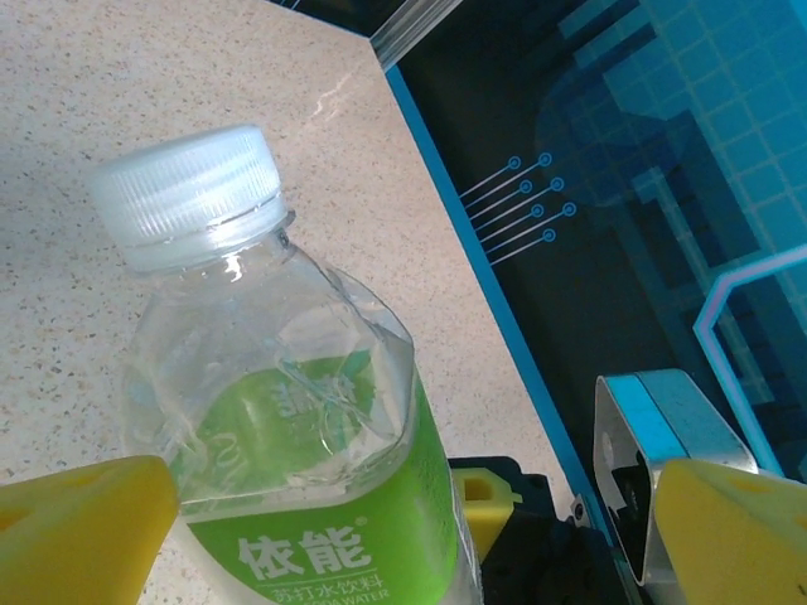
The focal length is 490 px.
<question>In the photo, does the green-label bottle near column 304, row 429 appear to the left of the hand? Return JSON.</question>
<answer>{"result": true}</answer>
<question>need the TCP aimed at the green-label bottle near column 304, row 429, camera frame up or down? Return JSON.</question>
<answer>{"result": "up"}</answer>
